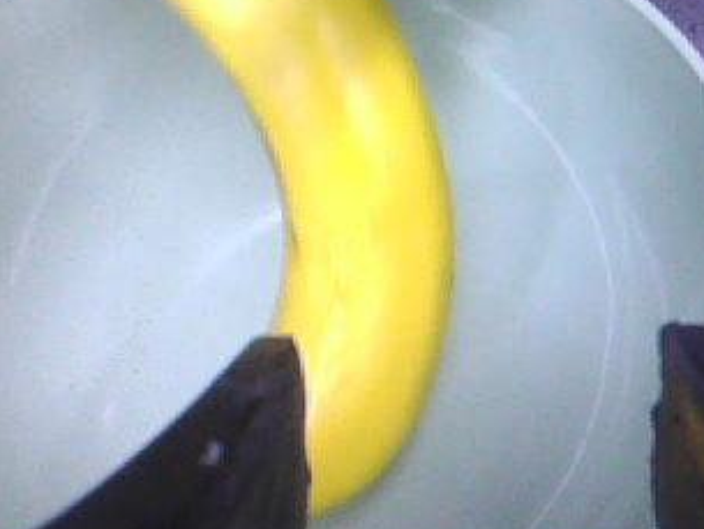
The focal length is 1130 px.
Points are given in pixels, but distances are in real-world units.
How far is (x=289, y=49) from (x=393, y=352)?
2.83 inches

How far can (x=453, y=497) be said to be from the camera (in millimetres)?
277

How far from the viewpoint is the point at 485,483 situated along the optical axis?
0.910 ft

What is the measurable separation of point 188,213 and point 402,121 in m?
0.102

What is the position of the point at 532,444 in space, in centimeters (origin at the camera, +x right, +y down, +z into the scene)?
(4.4, 4.4, 27.9)

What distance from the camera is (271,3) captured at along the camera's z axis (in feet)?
0.702

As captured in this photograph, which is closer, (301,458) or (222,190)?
(301,458)

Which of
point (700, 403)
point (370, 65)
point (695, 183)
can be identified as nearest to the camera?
point (700, 403)

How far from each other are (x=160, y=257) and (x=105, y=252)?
0.016m

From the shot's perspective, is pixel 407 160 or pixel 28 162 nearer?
pixel 407 160

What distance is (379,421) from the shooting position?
0.846 feet

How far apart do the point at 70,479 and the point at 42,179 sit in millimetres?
73

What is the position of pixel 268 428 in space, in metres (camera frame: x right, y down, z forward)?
(-0.007, 0.014, 0.103)

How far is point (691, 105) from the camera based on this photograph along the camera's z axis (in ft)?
0.808

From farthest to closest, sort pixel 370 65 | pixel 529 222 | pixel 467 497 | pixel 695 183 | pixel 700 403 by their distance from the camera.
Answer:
pixel 529 222
pixel 467 497
pixel 695 183
pixel 370 65
pixel 700 403

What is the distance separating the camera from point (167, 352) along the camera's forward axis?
0.308 metres

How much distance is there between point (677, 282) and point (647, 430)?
0.111 ft

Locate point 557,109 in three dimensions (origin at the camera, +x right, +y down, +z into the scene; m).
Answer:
(0.053, -0.040, 0.291)

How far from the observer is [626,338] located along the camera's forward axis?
274mm

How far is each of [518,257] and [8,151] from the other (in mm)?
132

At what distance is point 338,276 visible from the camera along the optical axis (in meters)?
0.246

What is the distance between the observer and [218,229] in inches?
12.69
